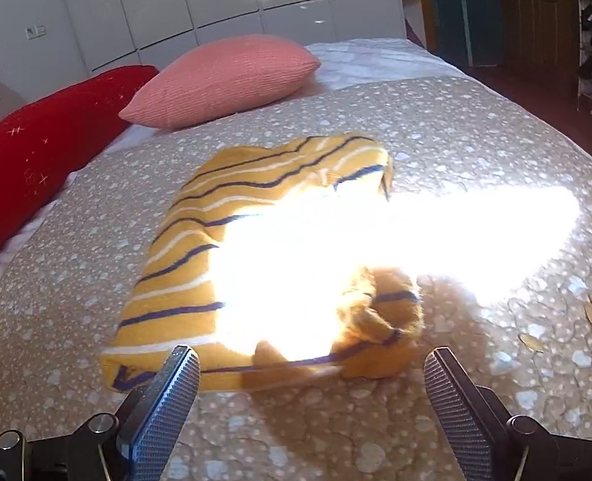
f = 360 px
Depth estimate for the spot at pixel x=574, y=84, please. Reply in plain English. The scene depth at the spot at pixel x=574, y=84 is 5.5 feet.
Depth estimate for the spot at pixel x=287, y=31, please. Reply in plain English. The scene depth at the spot at pixel x=287, y=31 is 6.2 feet.
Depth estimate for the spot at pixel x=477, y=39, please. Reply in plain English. The scene depth at the spot at pixel x=477, y=39 is 8.3 feet.
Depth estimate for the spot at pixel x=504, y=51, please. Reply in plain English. The scene depth at the spot at pixel x=504, y=51 is 8.1 feet.
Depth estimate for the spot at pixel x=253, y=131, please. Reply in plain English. The scene depth at the spot at pixel x=253, y=131 is 1.9 feet.
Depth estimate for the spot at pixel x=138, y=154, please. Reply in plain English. The scene depth at the spot at pixel x=138, y=154 is 2.0 feet.
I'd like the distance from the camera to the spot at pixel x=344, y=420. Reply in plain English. The distance between the camera and the spot at pixel x=344, y=420 comes out to 0.6 feet.
